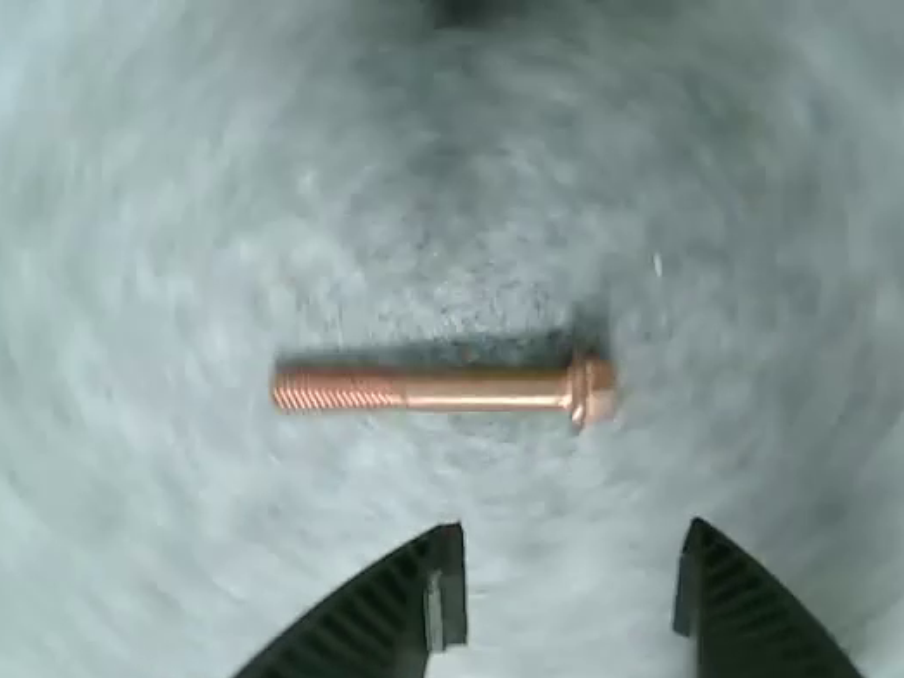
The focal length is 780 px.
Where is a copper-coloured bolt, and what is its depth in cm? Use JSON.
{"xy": [579, 390], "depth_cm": 17.7}
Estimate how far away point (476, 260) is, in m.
0.167
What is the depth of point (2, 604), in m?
0.203
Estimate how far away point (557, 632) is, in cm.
21.7
